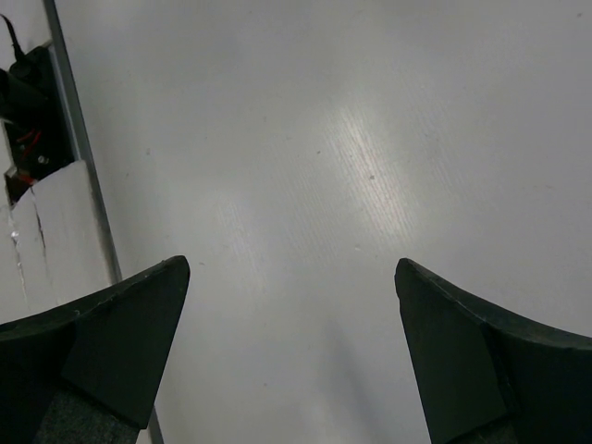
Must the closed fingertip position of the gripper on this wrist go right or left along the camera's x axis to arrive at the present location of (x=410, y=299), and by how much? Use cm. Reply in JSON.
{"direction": "right", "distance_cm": 4.3}

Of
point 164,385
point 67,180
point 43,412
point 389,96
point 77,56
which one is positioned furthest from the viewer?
point 77,56

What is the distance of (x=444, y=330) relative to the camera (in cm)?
9.6

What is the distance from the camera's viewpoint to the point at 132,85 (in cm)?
47.7

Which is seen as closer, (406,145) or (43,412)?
(43,412)

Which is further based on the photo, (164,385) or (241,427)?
(164,385)

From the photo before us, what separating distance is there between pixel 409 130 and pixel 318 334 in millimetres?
220

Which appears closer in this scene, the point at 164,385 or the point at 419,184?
the point at 419,184

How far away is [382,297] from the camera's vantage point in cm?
34.4

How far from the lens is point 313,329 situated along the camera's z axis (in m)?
0.359

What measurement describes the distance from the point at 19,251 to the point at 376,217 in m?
0.485

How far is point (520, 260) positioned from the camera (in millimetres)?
314

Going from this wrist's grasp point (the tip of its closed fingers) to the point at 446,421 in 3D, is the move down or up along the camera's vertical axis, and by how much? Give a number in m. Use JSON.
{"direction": "down", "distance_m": 0.035}

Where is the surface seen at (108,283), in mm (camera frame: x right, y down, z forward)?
(-237, 78, 436)

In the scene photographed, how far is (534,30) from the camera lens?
13.28 inches

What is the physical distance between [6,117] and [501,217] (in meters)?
0.599

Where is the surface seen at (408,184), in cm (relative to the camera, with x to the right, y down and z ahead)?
(10.1, -3.4, 35.2)

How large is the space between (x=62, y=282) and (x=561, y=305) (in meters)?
0.547

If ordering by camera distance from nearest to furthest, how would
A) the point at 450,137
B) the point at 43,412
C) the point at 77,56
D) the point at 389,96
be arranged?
the point at 43,412 < the point at 450,137 < the point at 389,96 < the point at 77,56

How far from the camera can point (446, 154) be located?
34.5cm

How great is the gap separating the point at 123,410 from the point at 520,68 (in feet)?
1.300

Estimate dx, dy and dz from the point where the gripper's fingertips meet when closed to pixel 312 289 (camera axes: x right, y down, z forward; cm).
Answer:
(1.4, 5.2, 21.6)

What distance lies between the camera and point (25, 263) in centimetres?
48.7

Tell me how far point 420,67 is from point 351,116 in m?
0.083

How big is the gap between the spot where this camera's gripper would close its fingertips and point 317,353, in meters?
0.235

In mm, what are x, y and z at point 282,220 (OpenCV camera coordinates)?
(-23, 1, 386)

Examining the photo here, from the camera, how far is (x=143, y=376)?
11.1 centimetres
